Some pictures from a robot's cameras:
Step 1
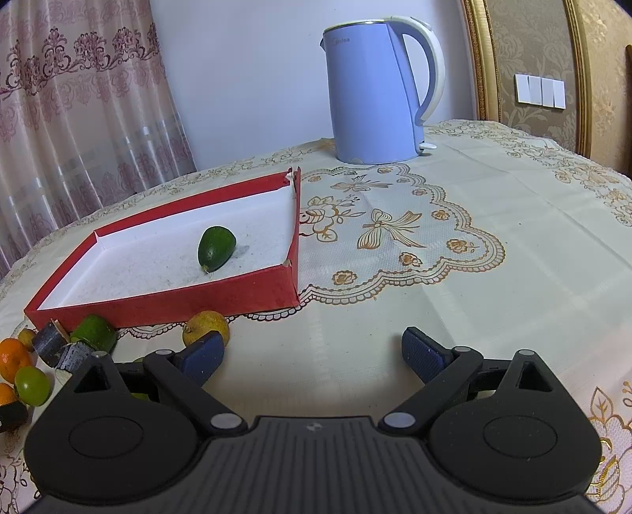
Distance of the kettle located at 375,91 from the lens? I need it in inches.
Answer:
14.4 inches
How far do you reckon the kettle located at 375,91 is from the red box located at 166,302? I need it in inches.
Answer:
14.9 inches
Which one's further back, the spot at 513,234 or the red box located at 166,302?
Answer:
the spot at 513,234
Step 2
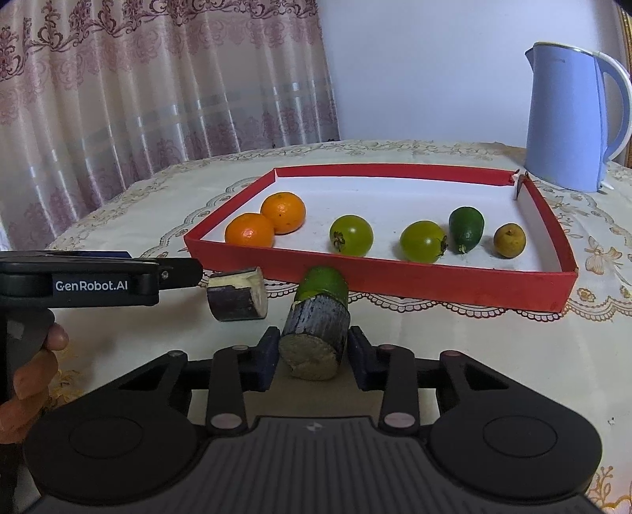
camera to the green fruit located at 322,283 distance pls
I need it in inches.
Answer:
6.7 inches
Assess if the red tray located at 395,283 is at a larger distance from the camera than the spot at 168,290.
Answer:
no
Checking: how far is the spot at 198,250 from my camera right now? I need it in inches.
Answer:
9.6 inches
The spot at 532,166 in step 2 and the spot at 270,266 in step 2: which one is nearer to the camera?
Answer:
the spot at 270,266 in step 2
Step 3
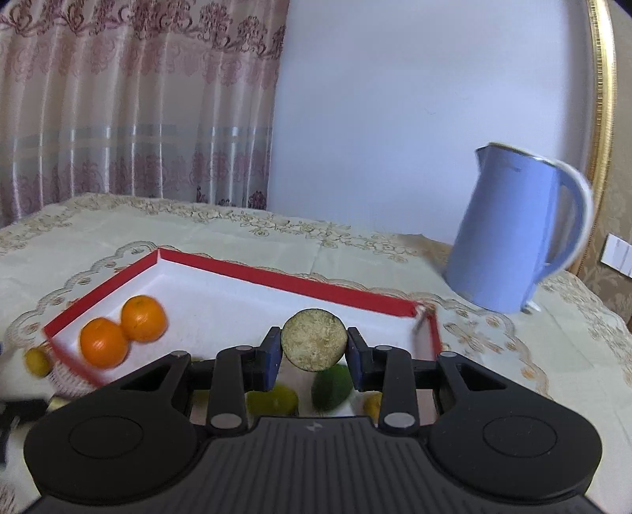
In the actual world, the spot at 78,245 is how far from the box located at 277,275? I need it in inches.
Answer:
13.6 inches
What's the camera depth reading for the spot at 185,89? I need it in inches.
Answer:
32.2 inches
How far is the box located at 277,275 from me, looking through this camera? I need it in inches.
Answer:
12.0 inches
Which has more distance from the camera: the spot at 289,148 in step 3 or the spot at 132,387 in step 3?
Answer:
the spot at 289,148 in step 3
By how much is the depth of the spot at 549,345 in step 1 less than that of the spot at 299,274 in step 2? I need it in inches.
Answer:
3.4 inches
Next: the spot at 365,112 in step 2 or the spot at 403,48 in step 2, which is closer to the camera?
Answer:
the spot at 403,48 in step 2
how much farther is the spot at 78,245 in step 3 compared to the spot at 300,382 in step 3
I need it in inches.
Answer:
5.6 inches
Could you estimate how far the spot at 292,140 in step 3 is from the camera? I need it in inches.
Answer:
46.1 inches
